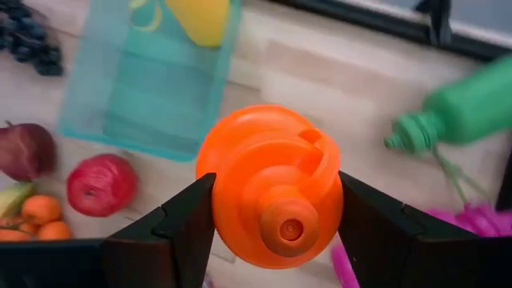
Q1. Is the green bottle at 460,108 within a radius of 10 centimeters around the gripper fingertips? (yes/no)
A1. no

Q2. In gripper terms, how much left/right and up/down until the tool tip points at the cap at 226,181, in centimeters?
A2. left 2.0, then up 1.2

